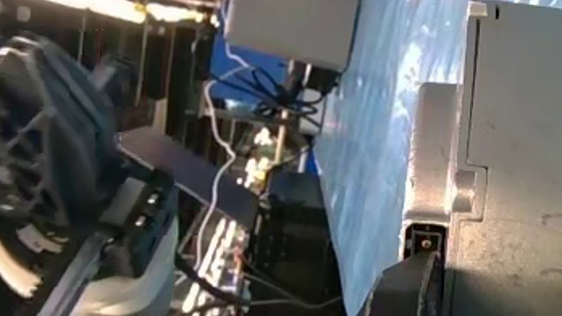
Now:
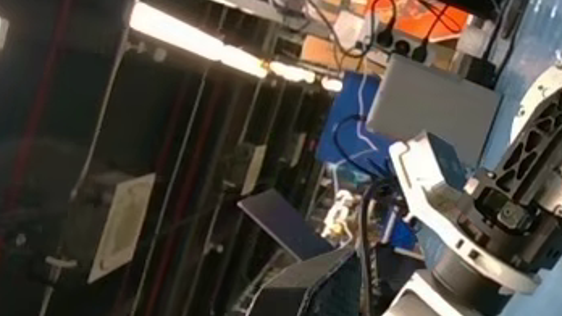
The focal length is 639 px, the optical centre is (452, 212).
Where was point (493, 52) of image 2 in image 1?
out of view
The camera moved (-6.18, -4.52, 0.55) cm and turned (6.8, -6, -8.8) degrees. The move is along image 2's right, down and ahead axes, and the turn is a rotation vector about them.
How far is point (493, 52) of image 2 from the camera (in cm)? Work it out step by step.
In image 1: out of view, so can't triangulate
Depth by eye ≈ 111.6 cm
